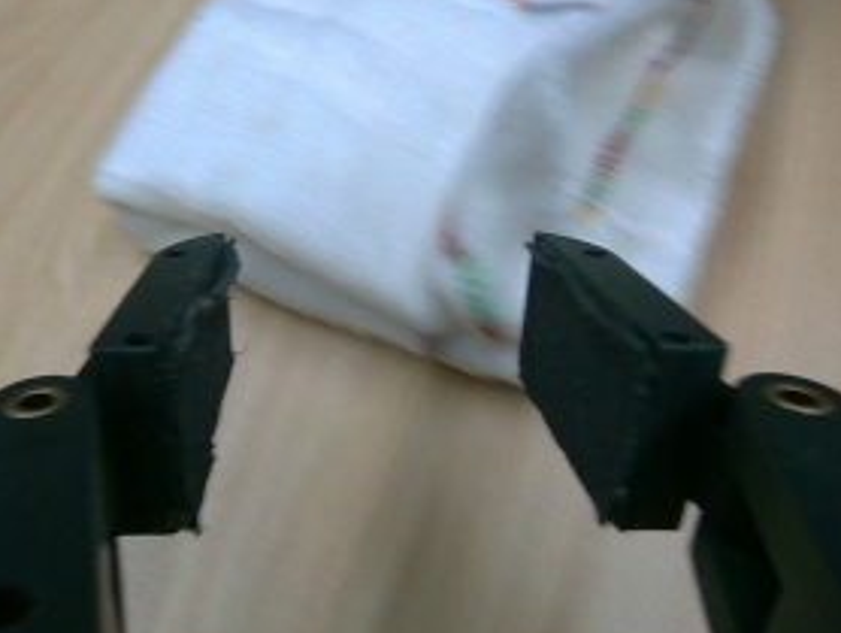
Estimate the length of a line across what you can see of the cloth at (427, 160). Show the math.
True span: about 15.7 cm
Opposite edges: (104, 160), (730, 160)
Apparent span = 730 - 104 = 626 px
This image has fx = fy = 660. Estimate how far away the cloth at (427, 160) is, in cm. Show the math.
Depth = focal length * true span / apparent span = 660 * 15.7 / 626 = 16.6 cm
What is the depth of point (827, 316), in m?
0.148
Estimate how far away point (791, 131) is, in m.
0.173
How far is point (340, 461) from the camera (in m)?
0.146
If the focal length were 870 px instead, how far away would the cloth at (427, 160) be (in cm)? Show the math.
Depth = focal length * true span / apparent span = 870 * 15.7 / 626 = 21.8 cm
